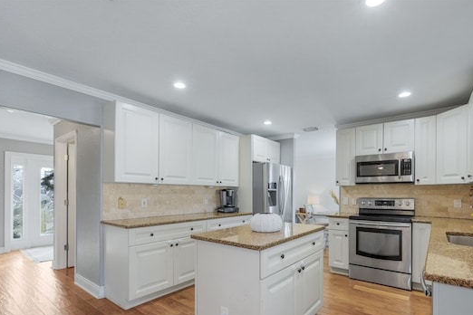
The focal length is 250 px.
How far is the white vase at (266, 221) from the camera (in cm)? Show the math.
Edges: (249, 223), (283, 223)
Physical span ~ 28.0 cm
Span in pixels = 283 - 249 = 34 px
Depth = focal length * physical span / span in pixels = 250 * 28.0 / 34 = 205.9 cm
